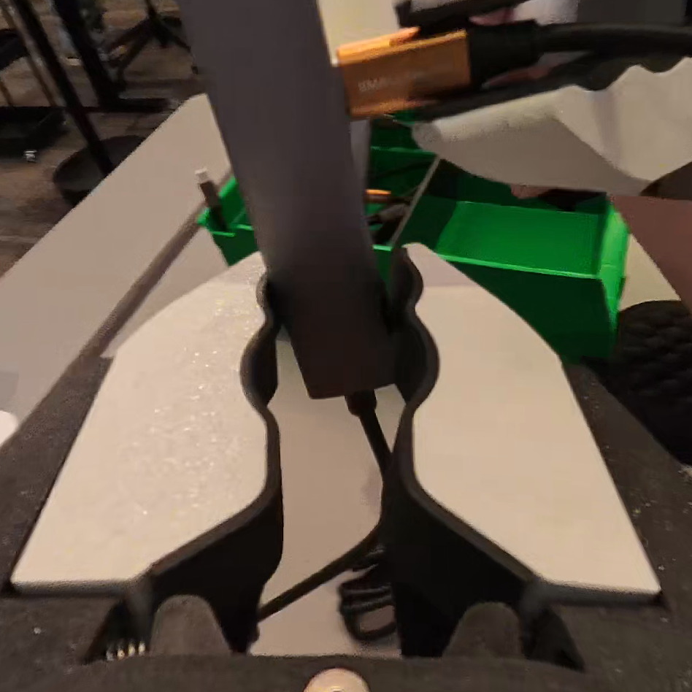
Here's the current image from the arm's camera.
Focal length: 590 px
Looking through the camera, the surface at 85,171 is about 207.9 cm away.
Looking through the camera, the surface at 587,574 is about 6.6 cm away.
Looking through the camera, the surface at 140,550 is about 6.8 cm away.
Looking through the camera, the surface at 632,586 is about 6.5 cm away.
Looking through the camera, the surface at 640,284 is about 45.6 cm away.
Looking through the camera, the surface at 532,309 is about 36.8 cm away.
